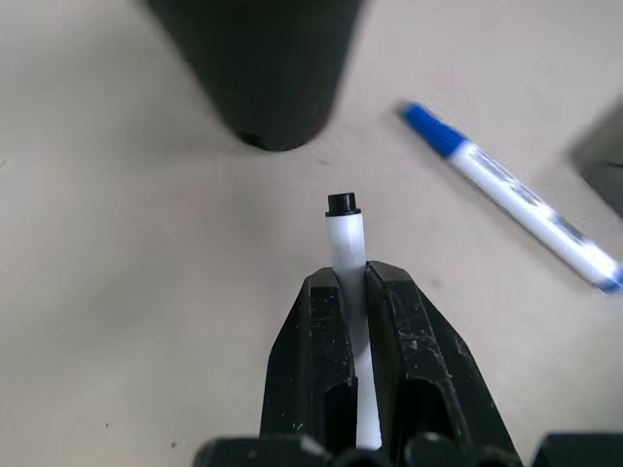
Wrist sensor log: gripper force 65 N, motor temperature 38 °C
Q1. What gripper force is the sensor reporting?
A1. The gripper force is reported as 65 N.

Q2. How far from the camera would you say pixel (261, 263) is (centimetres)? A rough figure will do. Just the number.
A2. 15

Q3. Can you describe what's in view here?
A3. A black gripper reaches in from the bottom over a pale, slightly speckled surface, with a slim white marker with a black end between its jaws. A white marker with a blue cap lies to the right, and a dark, rounded container-like object stands at the top. Part of a grey object is also visible at the right edge.

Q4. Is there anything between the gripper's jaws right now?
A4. Yes, a slim white marker with a black end is between the jaws.

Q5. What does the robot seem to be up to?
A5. It seems to be picking up or moving a marker, possibly towards the dark container-like object.

